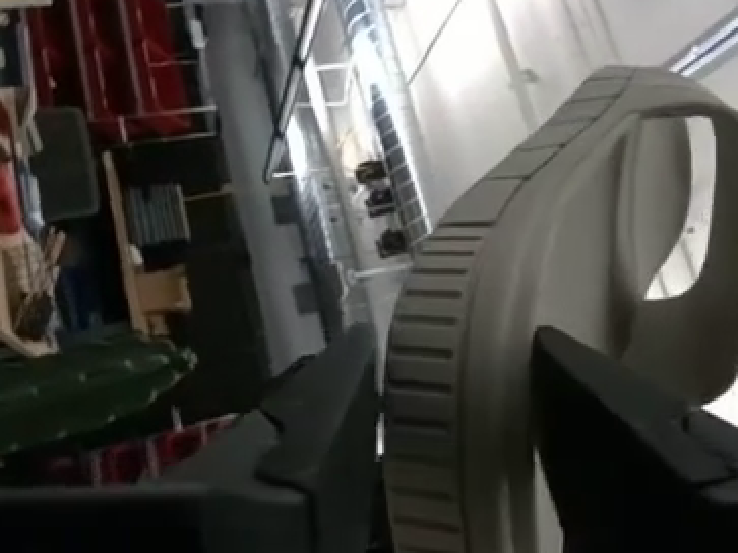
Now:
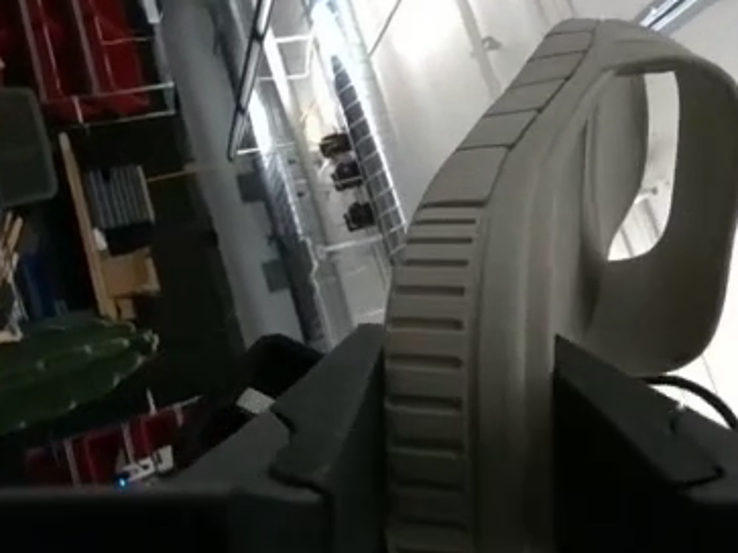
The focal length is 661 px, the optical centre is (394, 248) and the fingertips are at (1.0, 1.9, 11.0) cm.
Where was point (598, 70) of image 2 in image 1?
[625, 112]
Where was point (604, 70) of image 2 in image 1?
[630, 112]
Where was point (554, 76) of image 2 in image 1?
[582, 116]
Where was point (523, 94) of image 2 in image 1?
[552, 132]
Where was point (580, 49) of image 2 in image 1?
[612, 94]
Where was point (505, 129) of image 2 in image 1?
[524, 162]
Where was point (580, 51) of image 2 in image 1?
[611, 96]
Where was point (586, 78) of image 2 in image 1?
[612, 119]
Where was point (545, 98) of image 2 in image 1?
[570, 136]
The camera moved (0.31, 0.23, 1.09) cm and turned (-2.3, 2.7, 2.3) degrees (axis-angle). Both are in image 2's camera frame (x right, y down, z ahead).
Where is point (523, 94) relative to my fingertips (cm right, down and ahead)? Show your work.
Match in image 1: (552, 132)
Lens distortion: small
With the camera's turn undone = (552, 132) rotated by (2.3, -2.7, -2.3) degrees = (515, 100)
Disparity in x = 515 - 523 = -8 px, too small to triangulate
Estimated depth ~ 11.5 cm
Right of the camera = (x - centre x) * depth / focal length = (523 - 394) * 11.5 / 661 = 2.2 cm
Down from the camera = (y - centre y) * depth / focal length = (94 - 248) * 11.5 / 661 = -2.7 cm
From the fingertips = (right, down, depth) - fingertips = (2.2, -2.7, 11.5) - (1.0, 1.9, 11.0) = (1.2, -4.6, 0.5) cm
Would the fingertips close on that exact spot? no
